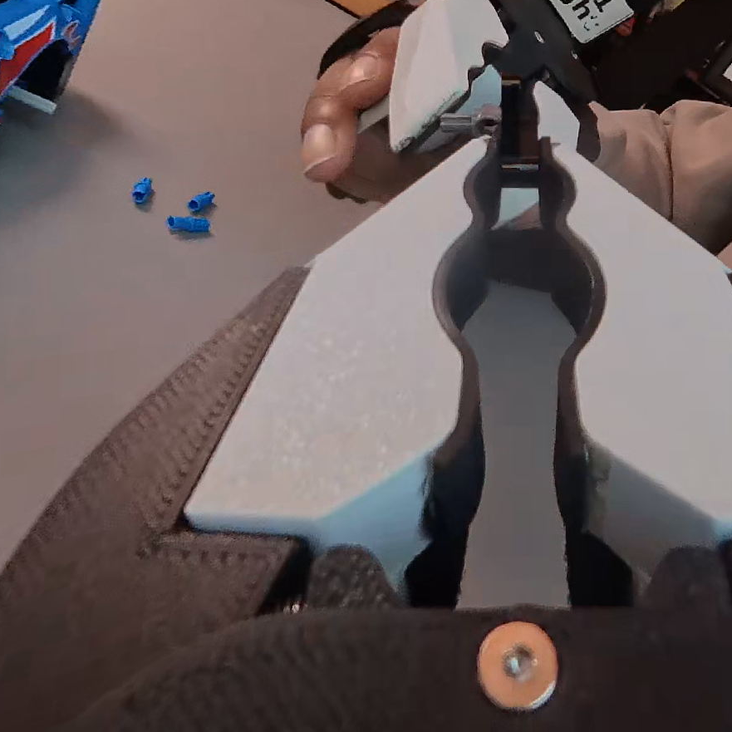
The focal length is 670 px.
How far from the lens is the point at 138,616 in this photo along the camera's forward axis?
6.9 cm

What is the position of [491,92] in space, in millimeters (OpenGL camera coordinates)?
(44, 99, -223)

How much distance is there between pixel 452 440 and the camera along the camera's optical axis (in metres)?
0.075

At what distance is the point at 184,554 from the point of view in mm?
72

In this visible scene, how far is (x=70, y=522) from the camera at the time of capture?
0.077 meters

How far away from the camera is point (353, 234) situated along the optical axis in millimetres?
104

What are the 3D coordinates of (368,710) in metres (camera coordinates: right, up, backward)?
(0.001, -0.023, -0.056)

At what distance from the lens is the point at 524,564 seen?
9.21 inches

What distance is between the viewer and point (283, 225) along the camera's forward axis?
0.308 metres

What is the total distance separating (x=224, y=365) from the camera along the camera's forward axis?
0.089m

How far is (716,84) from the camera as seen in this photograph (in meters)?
0.718

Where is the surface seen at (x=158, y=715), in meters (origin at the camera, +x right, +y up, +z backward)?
(-0.013, -0.023, -0.059)
